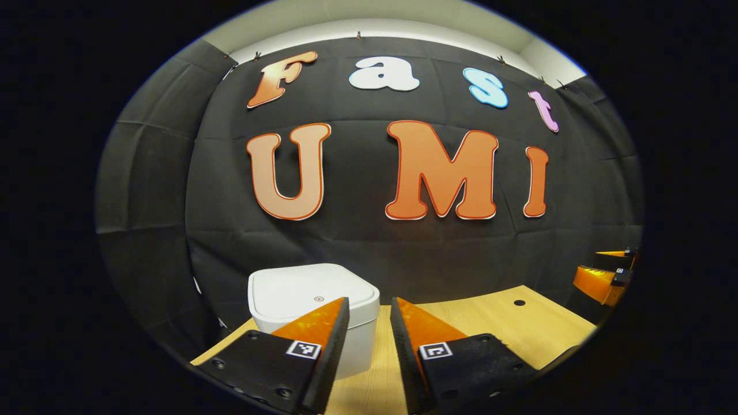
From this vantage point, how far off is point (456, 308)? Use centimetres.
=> The depth is 46.0 cm.
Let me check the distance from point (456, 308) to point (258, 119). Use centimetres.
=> It's about 88.7 cm.
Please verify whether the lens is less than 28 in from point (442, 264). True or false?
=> True
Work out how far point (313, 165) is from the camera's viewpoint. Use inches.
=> It's 16.1 in away.
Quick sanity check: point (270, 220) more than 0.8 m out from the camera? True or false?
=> False
